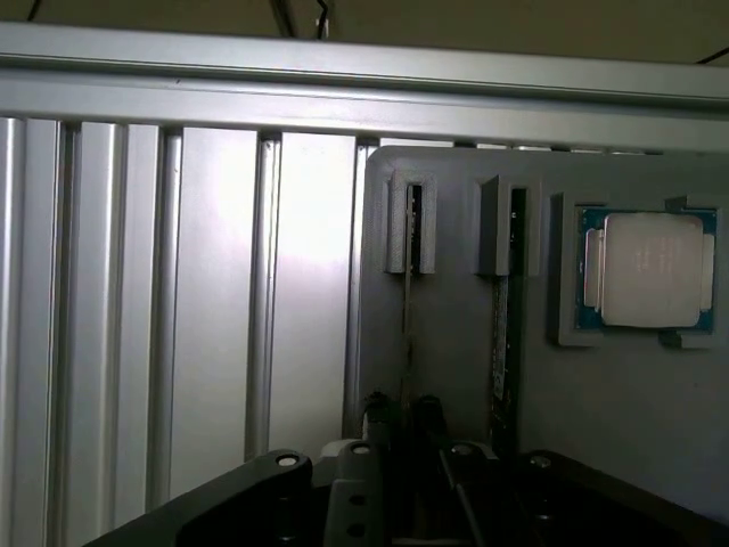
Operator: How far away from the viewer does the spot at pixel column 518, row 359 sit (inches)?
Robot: Close to 6.1 in.
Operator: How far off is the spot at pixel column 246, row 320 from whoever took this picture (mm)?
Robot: Approximately 180 mm.
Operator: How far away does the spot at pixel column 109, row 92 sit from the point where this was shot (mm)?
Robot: The spot at pixel column 109, row 92 sits about 175 mm away.
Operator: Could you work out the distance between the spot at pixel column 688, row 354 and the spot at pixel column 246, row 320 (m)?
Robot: ~0.177 m
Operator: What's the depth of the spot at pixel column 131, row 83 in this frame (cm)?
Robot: 17.9 cm or so.
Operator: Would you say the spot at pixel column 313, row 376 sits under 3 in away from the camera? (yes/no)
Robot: no
